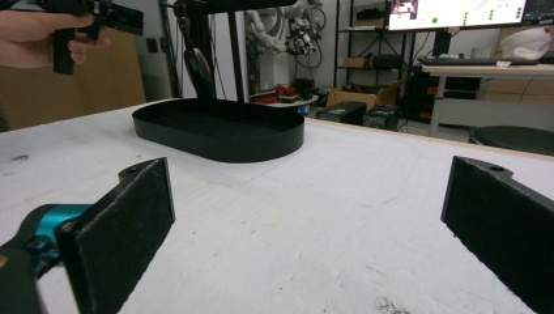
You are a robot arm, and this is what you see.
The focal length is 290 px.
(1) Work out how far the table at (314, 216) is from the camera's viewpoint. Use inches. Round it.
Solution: The table at (314, 216) has a depth from the camera of 9 in.
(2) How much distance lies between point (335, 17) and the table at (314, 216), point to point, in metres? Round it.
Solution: The direct distance between point (335, 17) and the table at (314, 216) works out to 3.33 m.
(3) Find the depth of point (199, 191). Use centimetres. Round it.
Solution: The z-distance from the camera to point (199, 191) is 27 cm.
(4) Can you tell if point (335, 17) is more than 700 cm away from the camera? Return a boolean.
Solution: False
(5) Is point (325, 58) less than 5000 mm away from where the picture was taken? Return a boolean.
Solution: True
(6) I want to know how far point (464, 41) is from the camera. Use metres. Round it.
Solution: The range from the camera to point (464, 41) is 2.47 m.
